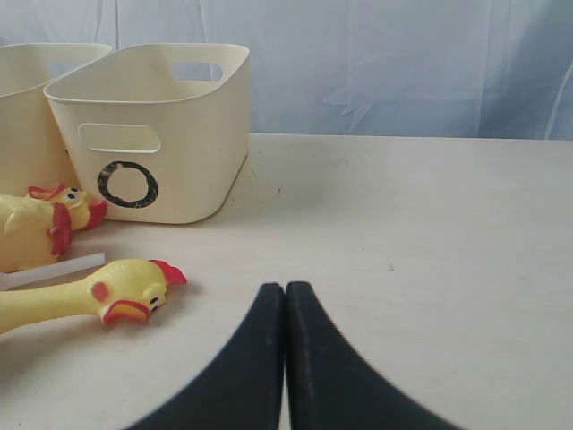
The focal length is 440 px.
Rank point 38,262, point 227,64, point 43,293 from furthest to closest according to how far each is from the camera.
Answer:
point 227,64 > point 38,262 > point 43,293

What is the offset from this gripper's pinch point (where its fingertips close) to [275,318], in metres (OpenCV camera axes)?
(-0.002, -0.006, -0.026)

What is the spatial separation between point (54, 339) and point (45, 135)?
22.0cm

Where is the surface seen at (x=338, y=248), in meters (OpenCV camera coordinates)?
(0.054, 0.053, 0.446)

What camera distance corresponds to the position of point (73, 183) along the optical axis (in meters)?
0.517

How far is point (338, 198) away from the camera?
0.527 metres

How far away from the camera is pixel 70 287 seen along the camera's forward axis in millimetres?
344

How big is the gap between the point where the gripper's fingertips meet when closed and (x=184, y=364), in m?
0.244

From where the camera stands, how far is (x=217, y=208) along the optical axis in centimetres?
50.3

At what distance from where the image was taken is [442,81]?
733mm

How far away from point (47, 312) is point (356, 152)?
43.6 cm

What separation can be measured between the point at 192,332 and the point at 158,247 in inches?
4.93

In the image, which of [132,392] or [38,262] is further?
[38,262]

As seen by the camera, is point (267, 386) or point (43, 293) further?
point (43, 293)

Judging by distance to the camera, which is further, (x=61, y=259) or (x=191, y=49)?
(x=191, y=49)

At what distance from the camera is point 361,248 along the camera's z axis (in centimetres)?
44.5

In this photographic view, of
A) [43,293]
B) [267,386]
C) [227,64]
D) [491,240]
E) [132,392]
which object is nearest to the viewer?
[267,386]

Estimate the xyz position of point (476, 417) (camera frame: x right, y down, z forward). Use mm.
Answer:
(125, 145, 291)

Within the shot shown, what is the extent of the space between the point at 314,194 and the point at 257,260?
138 millimetres

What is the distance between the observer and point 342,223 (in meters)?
0.484

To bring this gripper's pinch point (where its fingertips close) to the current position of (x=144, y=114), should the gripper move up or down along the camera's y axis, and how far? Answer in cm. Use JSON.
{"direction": "up", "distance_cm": 10.6}

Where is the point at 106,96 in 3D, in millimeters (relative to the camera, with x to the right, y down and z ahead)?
(-217, -122, 541)

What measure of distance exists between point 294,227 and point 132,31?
52.9cm

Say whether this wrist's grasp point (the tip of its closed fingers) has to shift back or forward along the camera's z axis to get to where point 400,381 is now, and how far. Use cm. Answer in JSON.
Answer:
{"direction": "forward", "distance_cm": 19.6}

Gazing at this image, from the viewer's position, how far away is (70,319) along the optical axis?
0.373 meters

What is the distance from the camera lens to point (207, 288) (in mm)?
401

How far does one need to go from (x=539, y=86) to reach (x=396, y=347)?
0.571 metres
